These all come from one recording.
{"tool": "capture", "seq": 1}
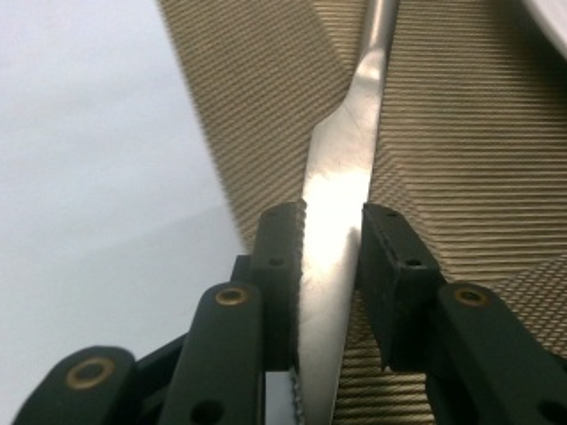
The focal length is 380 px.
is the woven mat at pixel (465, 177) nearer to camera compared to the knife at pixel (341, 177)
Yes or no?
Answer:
No.
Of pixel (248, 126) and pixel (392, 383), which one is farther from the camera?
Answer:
Pixel (248, 126).
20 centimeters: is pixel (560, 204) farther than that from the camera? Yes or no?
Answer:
No.
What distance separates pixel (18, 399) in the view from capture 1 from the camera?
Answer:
9.8 centimeters.
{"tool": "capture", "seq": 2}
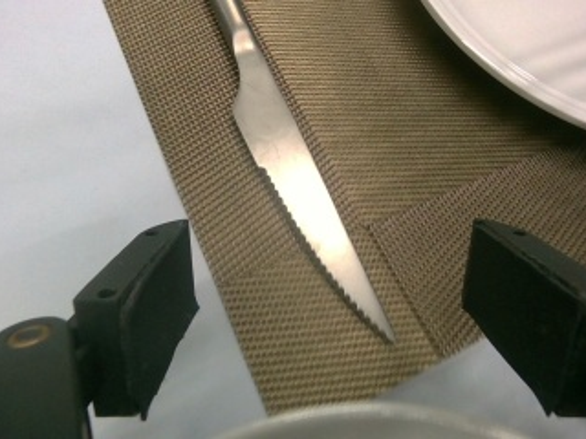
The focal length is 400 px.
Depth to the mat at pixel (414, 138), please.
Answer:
15.7 centimeters.
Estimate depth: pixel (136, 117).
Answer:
14.3 centimeters.
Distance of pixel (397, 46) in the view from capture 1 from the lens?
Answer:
14.2 centimeters.
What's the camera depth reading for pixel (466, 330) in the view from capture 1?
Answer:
6.0 centimeters.
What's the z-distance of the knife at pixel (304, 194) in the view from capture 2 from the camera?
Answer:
14.0 centimeters.
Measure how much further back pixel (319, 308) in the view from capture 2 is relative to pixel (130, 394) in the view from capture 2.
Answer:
6.1 centimeters.
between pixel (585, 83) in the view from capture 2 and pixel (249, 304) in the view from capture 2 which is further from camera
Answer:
Pixel (585, 83) in the view from capture 2.
